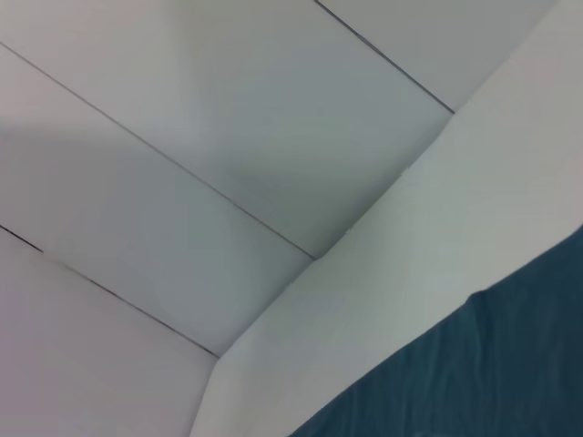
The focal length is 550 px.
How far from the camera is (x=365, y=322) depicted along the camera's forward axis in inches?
29.23

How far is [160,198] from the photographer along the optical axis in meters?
1.109

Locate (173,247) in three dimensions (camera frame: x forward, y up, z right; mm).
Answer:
(1173, -58, -262)

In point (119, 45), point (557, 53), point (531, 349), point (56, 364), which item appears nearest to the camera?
point (531, 349)

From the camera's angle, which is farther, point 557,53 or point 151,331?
point 151,331

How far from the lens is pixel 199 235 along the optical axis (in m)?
1.142

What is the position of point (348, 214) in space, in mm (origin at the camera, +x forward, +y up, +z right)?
(1044, 11, 97)

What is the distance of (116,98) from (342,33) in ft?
1.399

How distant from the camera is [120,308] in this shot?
1.279m

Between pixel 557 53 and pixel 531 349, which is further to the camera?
pixel 557 53

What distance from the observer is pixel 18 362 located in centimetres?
107.2

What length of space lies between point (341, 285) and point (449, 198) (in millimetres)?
251

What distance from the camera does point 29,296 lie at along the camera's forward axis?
1.167 metres

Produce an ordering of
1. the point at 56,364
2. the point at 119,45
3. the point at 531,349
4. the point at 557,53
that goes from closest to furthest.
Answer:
1. the point at 531,349
2. the point at 557,53
3. the point at 119,45
4. the point at 56,364

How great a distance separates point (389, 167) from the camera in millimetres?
974

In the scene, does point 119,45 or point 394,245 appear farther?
point 119,45

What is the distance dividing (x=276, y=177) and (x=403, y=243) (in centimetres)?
32.9

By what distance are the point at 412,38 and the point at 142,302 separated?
0.832 m

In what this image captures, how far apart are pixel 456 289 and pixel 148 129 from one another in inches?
26.22

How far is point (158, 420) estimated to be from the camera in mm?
1170

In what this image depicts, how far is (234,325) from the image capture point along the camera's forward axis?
49.95 inches

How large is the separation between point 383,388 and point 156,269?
0.735m

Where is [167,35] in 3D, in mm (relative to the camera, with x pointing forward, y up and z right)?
(915, 305, -214)
